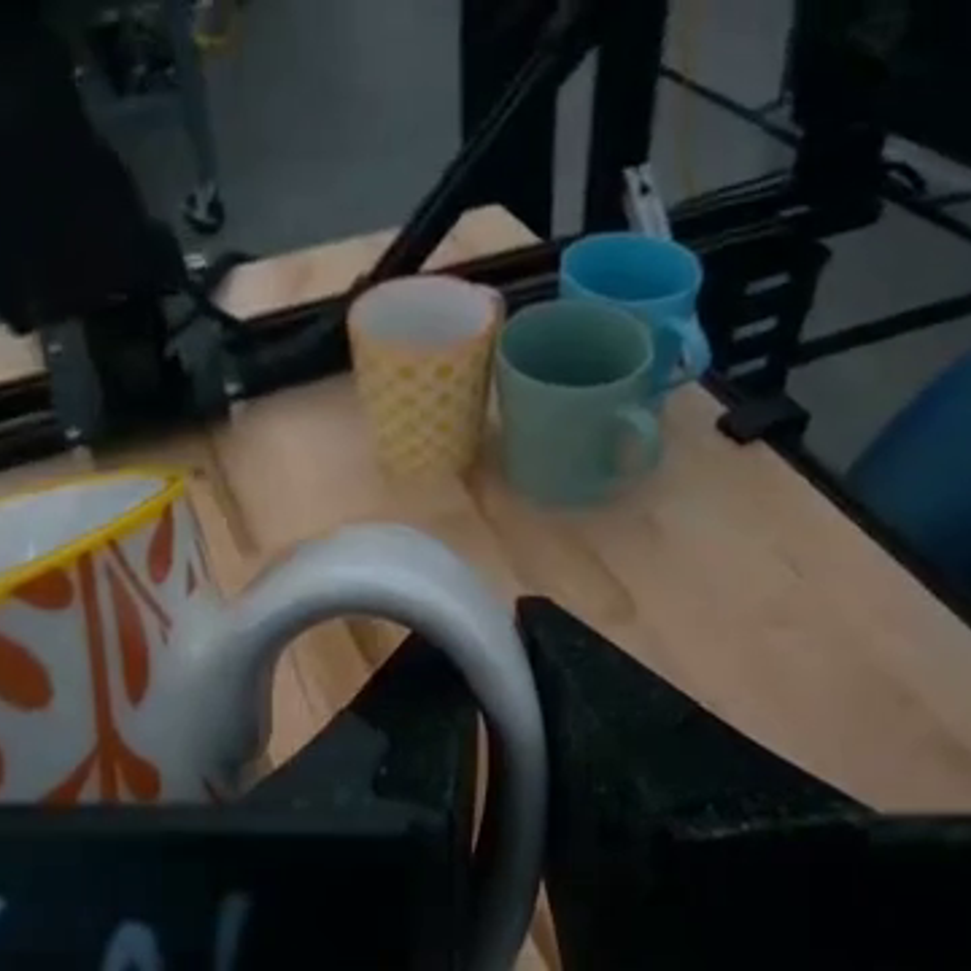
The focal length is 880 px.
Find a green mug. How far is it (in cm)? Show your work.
Position in the image: (578, 430)
Edge pixels: (571, 299), (584, 504)
Apparent size = sqrt((584 - 571)^2 + (504 - 299)^2) = 205 px
Actual size: about 12.2 cm
Distance = focal length * actual size / apparent size = 880 * 12.2 / 205 = 52.4 cm
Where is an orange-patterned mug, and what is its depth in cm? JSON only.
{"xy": [4, 656], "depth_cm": 7.7}
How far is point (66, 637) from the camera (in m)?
0.081
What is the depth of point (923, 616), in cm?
46.7
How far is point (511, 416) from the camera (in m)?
0.500
